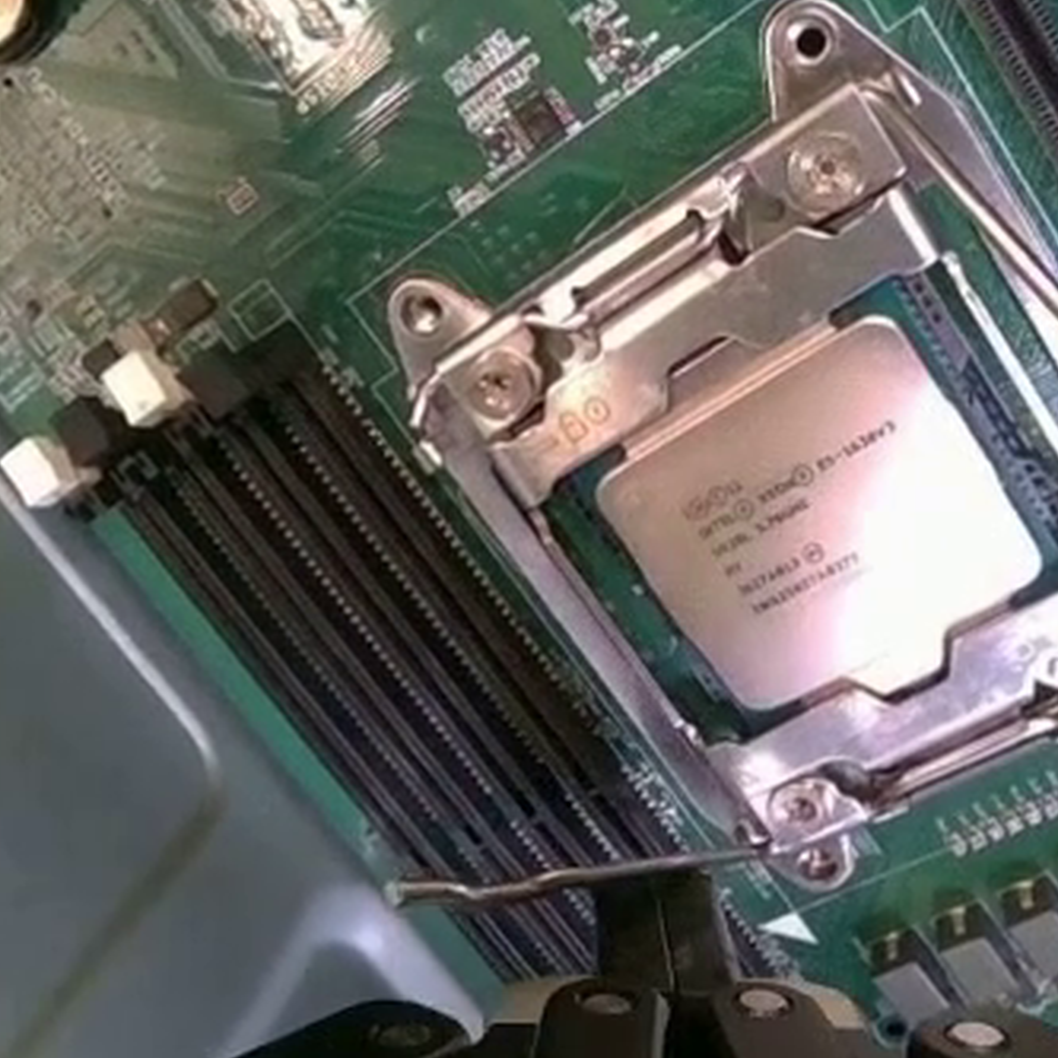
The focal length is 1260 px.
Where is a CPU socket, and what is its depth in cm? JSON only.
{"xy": [853, 529], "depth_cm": 15.1}
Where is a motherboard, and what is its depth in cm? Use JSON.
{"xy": [465, 192], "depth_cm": 15.4}
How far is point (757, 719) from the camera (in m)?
0.165
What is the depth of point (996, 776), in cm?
16.9
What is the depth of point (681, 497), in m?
0.154
